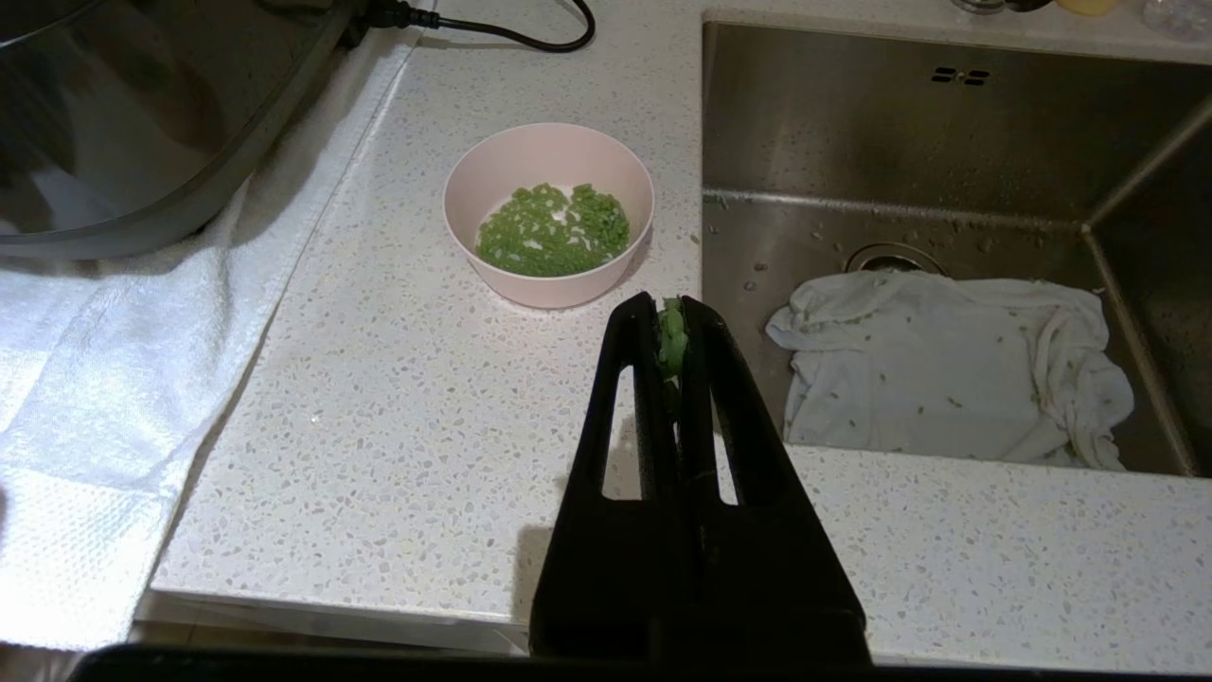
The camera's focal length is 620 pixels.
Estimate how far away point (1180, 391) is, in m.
0.552
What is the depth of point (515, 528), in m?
0.285
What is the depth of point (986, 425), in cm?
53.0
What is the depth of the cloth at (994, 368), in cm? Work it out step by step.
Physical span ≈ 30.6 cm
Edges: (795, 353), (1126, 379)
Apparent span = √((1126 − 795)² + (379 − 353)²) = 332 px
Depth = focal length × physical span ÷ apparent span = 620 × 30.6 ÷ 332 = 57.1 cm
